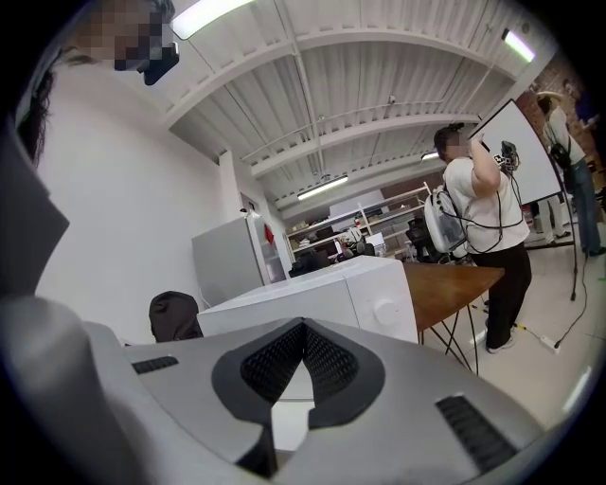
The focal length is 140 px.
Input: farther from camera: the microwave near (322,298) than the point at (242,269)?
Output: nope
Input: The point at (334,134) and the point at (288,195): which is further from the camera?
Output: The point at (288,195) sits farther back.
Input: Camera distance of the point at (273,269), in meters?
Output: About 1.02 meters.
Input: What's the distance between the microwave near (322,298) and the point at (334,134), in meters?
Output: Estimated: 2.66 meters.
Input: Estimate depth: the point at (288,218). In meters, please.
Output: Approximately 4.10 meters.
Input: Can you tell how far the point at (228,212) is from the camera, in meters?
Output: The camera is 1.61 meters from the point at (228,212).
